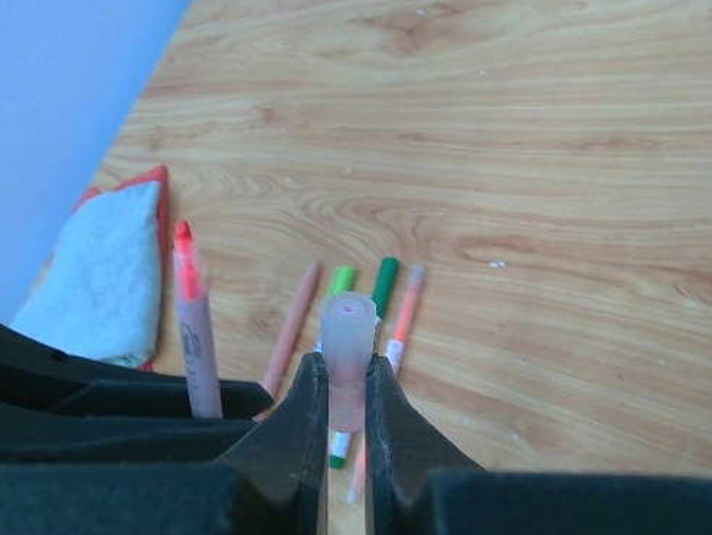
How far into the scene is the spot at pixel column 545, row 31, counting from the camera, in inches?
16.1in or so.
Could you figure out which of the spot at pixel column 435, row 152 and the spot at pixel column 159, row 231 is farther away?
It would be the spot at pixel column 159, row 231.
Which of the two, the spot at pixel column 447, row 69 or the spot at pixel column 467, row 183, is further from the camera?
My answer is the spot at pixel column 447, row 69.
what depth is the spot at pixel column 195, row 400 at
I need it in inches.
Somewhere near 8.0in.
